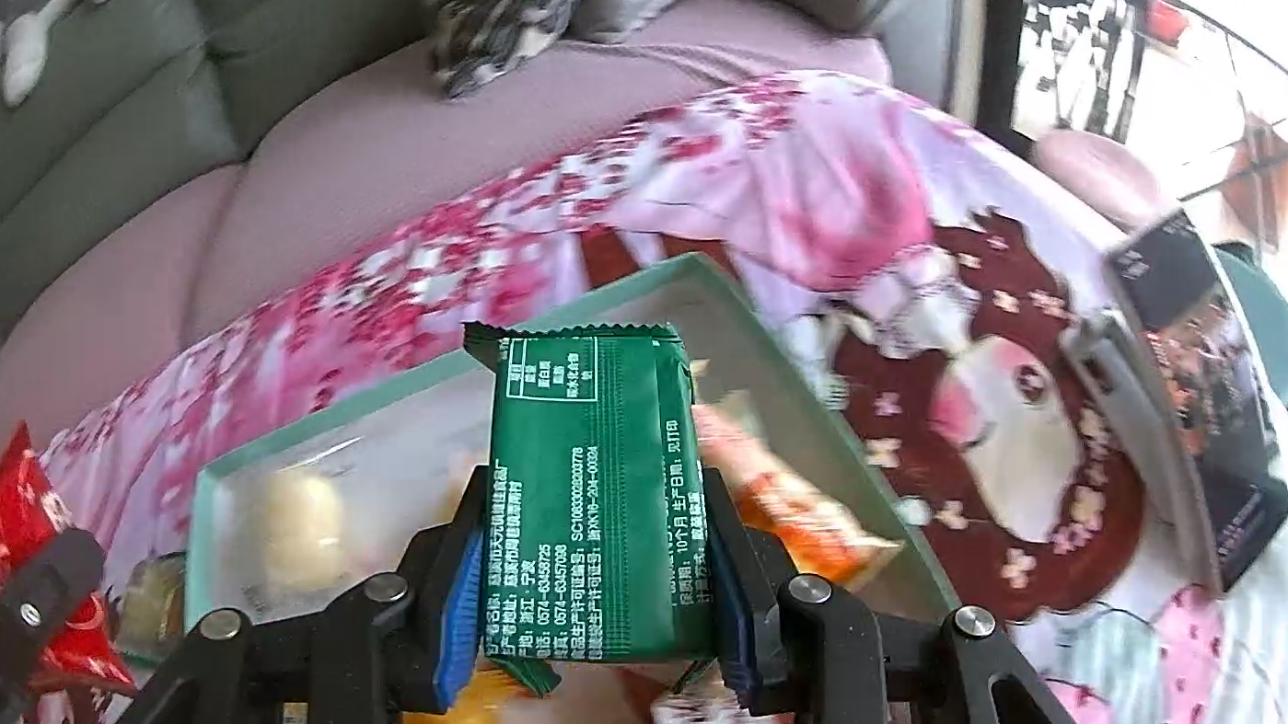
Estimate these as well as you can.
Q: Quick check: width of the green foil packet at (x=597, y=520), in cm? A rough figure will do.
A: 4
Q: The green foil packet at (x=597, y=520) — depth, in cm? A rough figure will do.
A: 10
